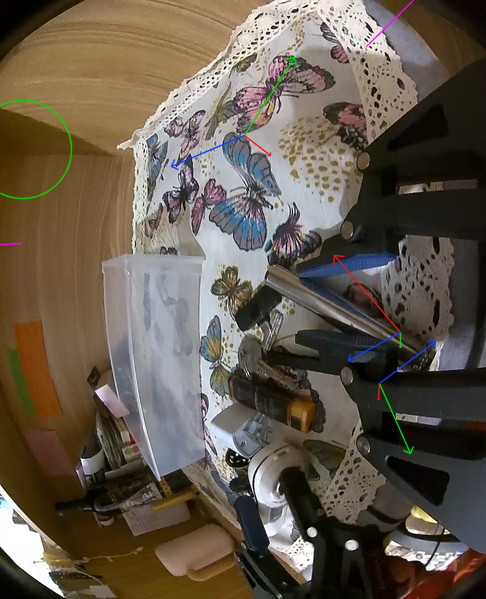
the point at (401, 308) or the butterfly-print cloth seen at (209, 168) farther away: the butterfly-print cloth seen at (209, 168)
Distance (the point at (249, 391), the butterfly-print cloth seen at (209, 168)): 20.1 centimeters
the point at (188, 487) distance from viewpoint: 35.4 centimeters
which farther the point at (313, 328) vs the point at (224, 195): the point at (224, 195)
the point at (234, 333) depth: 18.5 centimeters
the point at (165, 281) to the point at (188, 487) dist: 42.9 centimeters
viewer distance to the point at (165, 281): 19.1 centimeters
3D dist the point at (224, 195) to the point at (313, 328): 13.1 centimeters
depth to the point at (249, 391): 16.5 centimeters
